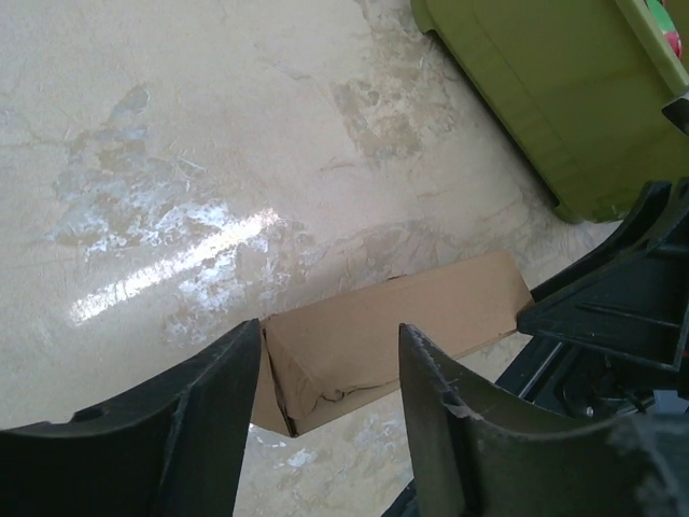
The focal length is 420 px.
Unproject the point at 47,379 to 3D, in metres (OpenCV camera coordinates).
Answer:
(-0.160, 0.062, 0.219)

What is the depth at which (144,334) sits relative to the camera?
24.6 centimetres

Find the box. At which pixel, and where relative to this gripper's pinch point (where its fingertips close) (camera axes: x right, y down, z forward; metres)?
(431, 312), offset (0.051, 0.003, 0.077)

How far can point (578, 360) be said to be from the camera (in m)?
0.43

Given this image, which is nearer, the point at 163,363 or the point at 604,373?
the point at 163,363

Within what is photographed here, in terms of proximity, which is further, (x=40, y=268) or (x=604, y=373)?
(x=604, y=373)

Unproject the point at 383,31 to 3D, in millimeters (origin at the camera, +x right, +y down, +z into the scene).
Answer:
(31, -222, 402)

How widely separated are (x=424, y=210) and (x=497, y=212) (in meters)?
0.10

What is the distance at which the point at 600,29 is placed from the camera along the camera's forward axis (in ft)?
1.05

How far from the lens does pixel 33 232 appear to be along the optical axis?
23.0 centimetres

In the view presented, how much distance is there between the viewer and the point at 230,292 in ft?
0.91

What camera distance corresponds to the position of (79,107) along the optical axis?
25.4cm

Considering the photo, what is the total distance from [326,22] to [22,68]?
0.23 metres

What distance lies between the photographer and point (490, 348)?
0.38 m

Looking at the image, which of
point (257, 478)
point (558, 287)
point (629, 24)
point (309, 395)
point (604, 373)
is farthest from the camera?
point (604, 373)

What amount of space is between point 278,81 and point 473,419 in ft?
1.05

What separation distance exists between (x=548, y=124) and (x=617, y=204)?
10.6 cm

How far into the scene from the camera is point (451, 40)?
409 mm
